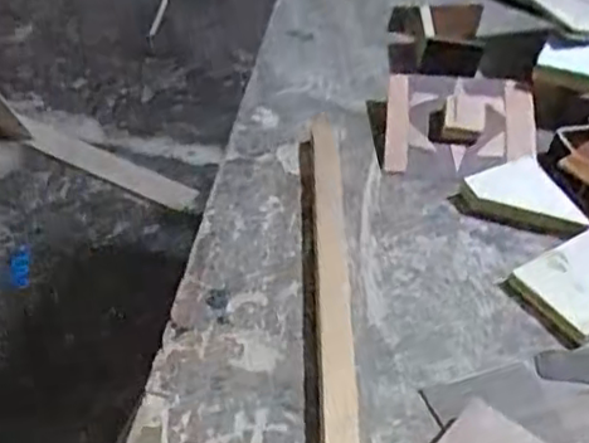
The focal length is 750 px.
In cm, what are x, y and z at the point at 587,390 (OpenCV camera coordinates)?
(18.6, 11.1, 51.0)

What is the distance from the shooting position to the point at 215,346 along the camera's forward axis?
1.695 feet

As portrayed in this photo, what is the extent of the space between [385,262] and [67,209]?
1.401m

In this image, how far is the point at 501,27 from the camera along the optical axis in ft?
2.660

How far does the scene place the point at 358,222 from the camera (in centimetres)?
60.9

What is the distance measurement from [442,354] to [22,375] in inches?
45.81

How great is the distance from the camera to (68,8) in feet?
7.314

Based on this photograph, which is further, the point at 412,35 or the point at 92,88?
the point at 92,88

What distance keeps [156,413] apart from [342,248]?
0.634ft

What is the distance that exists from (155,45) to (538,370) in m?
2.020

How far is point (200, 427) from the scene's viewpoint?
470 millimetres

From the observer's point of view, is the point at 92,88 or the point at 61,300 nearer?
the point at 61,300

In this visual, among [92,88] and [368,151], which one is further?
[92,88]

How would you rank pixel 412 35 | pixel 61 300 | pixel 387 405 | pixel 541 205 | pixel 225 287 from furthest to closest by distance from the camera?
pixel 61 300
pixel 412 35
pixel 541 205
pixel 225 287
pixel 387 405

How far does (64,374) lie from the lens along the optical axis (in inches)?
58.05

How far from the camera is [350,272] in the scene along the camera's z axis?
0.563 meters

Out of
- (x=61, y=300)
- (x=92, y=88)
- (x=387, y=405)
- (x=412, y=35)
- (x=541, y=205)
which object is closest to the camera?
(x=387, y=405)

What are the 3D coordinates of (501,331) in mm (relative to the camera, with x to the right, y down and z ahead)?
(141, 78, 544)

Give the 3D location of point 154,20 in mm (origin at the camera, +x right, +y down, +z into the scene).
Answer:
(-415, -583, 2225)

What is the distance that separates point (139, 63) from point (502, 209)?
67.05 inches

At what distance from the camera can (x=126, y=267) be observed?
161.1 cm

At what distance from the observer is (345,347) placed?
503 mm

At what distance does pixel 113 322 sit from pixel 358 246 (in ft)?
3.453
